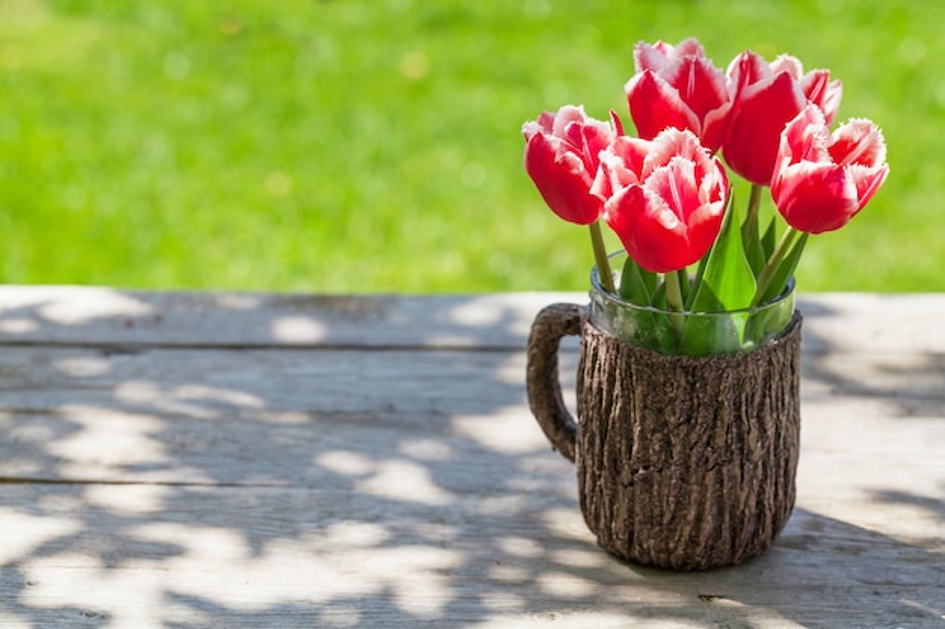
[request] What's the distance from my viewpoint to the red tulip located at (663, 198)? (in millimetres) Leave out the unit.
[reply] 984
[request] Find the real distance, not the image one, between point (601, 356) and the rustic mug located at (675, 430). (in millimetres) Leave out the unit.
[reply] 54
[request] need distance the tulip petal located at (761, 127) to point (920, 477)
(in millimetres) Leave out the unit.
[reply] 262
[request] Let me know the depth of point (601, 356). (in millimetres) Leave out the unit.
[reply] 1072
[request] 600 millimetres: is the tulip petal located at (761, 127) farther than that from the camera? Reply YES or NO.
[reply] YES
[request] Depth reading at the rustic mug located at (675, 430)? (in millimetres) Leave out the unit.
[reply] 1060
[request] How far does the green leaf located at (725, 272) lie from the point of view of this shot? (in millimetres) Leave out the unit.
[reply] 1038
